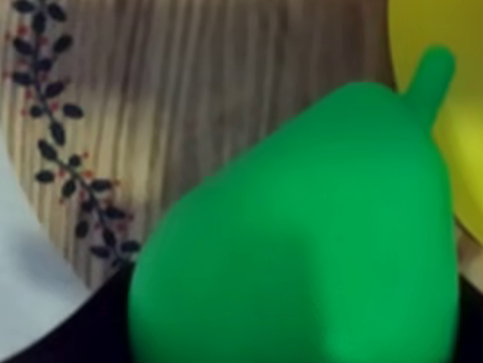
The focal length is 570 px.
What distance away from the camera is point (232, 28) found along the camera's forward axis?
185mm

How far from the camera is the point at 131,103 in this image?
0.19 m

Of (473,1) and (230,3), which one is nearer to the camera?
(473,1)

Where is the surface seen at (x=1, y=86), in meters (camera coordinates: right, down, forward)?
(-0.087, -0.034, 0.191)

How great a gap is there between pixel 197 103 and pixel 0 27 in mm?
76

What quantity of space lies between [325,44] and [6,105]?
115mm

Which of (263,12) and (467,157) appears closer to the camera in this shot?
(467,157)

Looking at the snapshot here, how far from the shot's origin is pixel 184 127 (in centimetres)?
19.7

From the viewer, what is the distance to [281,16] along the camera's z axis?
0.18 metres

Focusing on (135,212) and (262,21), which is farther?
(135,212)

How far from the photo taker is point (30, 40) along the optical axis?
0.607 ft

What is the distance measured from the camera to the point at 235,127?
19.6 centimetres

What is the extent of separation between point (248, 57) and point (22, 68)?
3.16 inches

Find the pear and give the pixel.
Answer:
[300, 279]

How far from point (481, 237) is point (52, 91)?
0.15 meters

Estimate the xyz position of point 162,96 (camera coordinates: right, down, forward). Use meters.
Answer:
(-0.027, -0.029, 0.193)

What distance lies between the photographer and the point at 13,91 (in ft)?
0.63

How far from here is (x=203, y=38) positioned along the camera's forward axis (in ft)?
0.61
